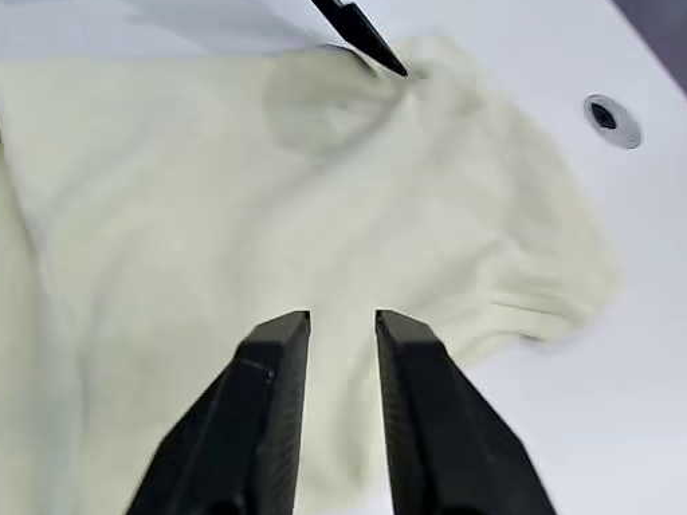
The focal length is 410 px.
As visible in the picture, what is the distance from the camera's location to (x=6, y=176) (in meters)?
0.206

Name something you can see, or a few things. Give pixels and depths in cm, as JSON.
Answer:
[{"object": "shirt", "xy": [187, 247], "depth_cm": 20.6}]

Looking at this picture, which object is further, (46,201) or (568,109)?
(568,109)

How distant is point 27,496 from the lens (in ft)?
0.490

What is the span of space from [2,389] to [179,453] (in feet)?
0.524

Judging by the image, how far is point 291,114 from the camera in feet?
0.904

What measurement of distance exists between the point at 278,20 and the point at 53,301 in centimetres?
25.2

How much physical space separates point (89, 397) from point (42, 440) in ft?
0.078

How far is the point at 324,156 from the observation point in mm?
263

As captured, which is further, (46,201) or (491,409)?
(46,201)

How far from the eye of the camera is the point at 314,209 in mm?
235

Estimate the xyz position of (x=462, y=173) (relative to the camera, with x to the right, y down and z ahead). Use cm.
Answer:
(8.1, -5.7, 28.4)

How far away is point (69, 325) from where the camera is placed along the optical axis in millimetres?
176

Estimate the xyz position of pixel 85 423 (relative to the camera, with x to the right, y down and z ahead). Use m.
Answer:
(-0.104, 0.067, 0.161)

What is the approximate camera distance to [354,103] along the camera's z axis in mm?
293

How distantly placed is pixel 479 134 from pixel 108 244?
0.825 feet

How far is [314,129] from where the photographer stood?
0.275 metres

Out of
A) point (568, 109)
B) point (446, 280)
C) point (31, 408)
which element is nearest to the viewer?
point (31, 408)
